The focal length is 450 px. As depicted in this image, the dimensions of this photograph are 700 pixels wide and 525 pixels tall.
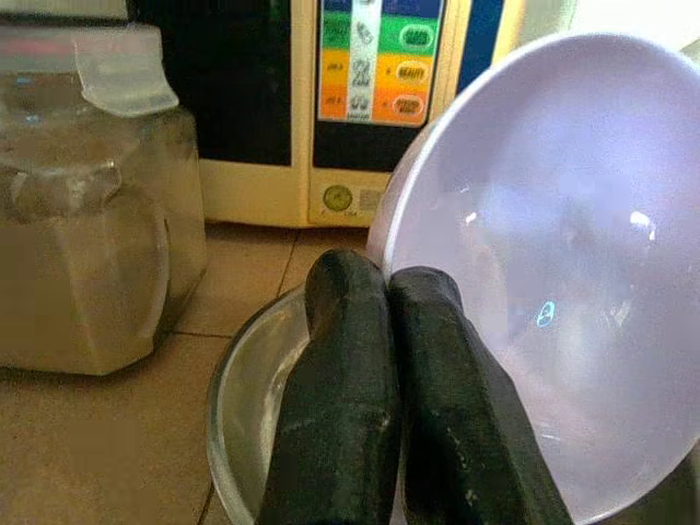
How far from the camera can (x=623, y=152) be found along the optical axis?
0.155 m

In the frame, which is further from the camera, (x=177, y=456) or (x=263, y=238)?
(x=263, y=238)

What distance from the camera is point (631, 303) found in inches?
6.67

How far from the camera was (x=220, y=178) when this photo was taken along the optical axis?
286 mm

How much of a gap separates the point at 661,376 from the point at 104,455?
21.6 centimetres

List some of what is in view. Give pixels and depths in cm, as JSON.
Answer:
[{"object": "bowl", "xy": [557, 275], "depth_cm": 17.6}]

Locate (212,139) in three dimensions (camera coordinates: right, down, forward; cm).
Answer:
(-8.7, -8.0, 27.4)

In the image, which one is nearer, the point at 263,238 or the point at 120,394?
the point at 120,394

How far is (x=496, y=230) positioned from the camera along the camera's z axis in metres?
0.167

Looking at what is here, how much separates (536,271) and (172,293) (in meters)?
0.167

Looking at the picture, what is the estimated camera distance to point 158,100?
0.173 metres

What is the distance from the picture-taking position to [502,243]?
0.169m

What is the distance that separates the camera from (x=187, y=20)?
243mm

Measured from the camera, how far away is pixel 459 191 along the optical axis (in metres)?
0.153

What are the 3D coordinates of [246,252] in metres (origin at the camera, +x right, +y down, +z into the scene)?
(-0.073, -0.010, 0.306)

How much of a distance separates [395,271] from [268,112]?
0.193 meters

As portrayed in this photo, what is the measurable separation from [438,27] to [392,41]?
0.087 feet
